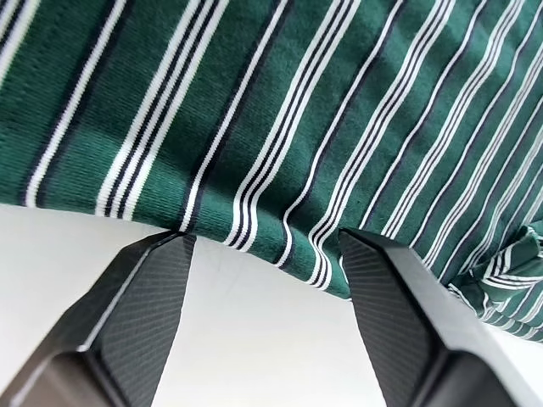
In terms of distance to the camera, between the point at 281,223 and the point at 490,53 the larger belongs to the point at 490,53.
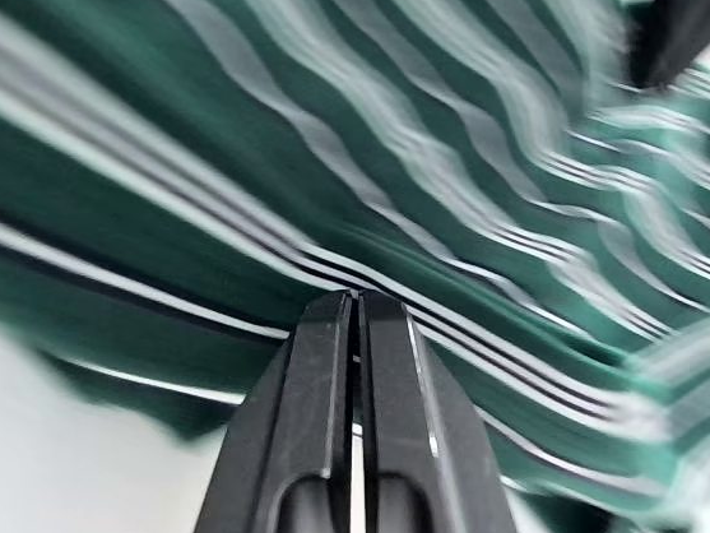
In terms of distance to the camera, between the point at 523,462 and the point at 254,407 the larger belongs to the point at 523,462.
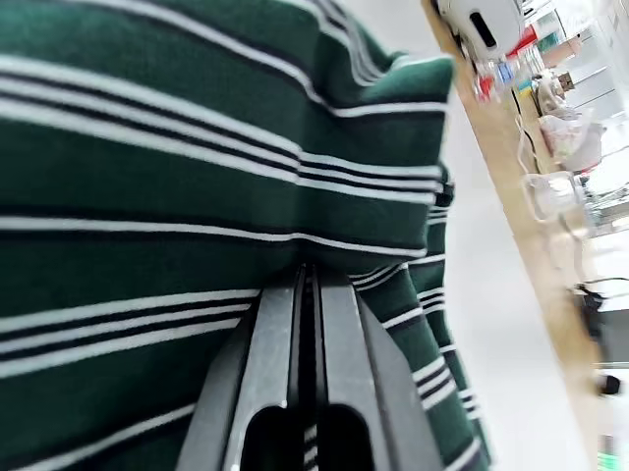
In terms of distance to the camera, between the point at 354,65 and the point at 61,302 the larger belongs to the point at 354,65.
